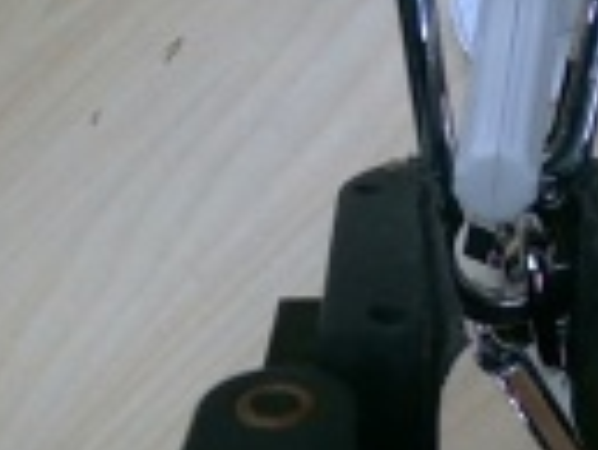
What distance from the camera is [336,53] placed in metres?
0.306

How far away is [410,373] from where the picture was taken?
0.076 meters

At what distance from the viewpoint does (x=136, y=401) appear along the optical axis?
0.326 metres

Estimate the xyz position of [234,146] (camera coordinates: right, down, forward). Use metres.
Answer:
(-0.019, -0.025, 0.315)

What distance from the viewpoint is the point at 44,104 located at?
329mm

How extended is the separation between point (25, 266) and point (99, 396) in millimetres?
47

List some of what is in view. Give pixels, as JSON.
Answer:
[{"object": "metal clip", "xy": [512, 30]}]

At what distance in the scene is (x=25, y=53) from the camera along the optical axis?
33.0cm

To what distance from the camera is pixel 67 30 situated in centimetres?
32.6

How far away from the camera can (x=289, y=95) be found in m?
0.310

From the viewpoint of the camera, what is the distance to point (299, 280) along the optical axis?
1.021 feet

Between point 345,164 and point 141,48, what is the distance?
0.074 m

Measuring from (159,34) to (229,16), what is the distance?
0.023m

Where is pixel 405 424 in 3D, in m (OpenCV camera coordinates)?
(0.008, 0.015, 0.077)

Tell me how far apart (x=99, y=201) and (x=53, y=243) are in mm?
20
